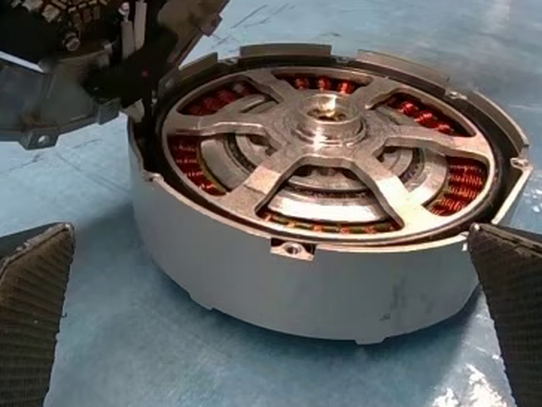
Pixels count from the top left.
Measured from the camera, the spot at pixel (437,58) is 27.4 centimeters away.
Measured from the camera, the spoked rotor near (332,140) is 13.8 centimeters away.
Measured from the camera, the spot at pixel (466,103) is 16.0 centimeters away.
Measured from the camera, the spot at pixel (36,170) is 17.5 centimeters away.
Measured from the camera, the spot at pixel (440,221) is 11.9 centimeters away.
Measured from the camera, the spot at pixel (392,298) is 11.6 centimeters away.
